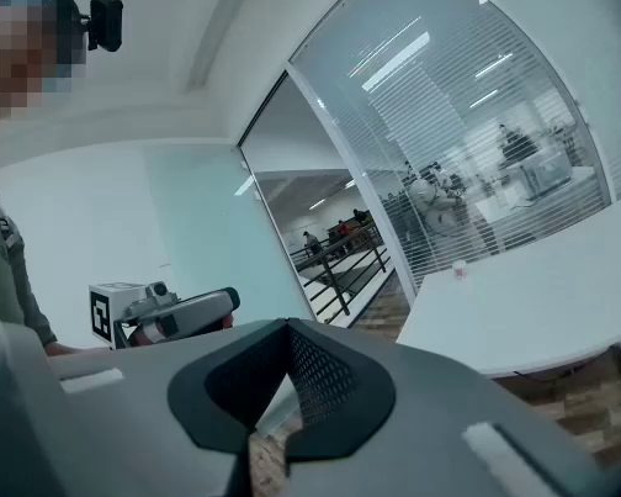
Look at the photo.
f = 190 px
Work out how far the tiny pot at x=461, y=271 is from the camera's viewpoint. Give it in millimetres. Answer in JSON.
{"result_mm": 648}

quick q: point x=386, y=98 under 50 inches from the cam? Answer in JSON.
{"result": true}

